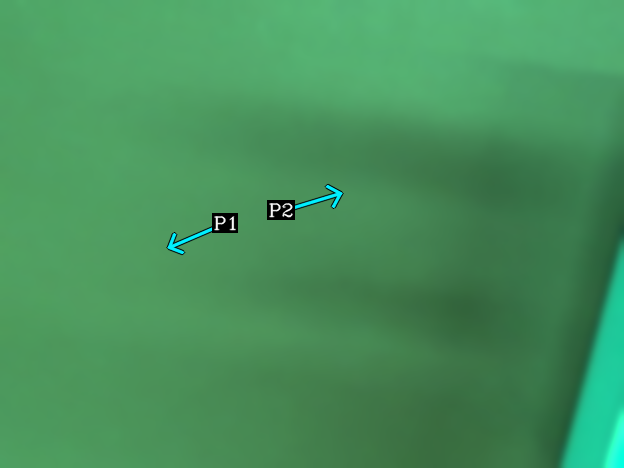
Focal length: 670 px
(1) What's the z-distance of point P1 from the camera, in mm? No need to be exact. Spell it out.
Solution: Four hundred eighty-one millimetres.
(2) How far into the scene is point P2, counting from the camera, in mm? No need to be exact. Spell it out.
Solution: Four hundred fifty-two millimetres.
